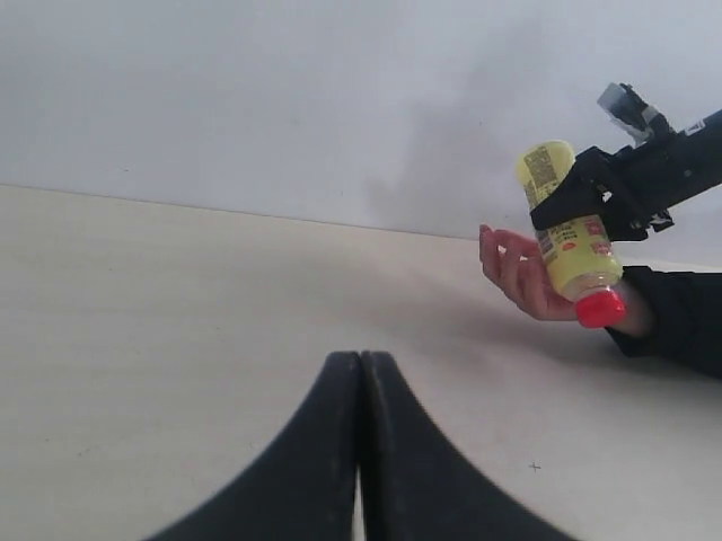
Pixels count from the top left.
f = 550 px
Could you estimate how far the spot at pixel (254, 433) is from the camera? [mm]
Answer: Maybe 394 millimetres.
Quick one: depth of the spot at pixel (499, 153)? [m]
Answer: It's roughly 0.728 metres from the lens.
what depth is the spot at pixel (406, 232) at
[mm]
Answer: 761 millimetres from the camera.
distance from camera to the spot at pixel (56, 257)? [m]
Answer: Its depth is about 0.521 metres.
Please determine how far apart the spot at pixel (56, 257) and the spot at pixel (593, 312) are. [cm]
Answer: About 47.3 centimetres, straight-line.
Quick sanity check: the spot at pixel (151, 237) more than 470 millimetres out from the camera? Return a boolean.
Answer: True
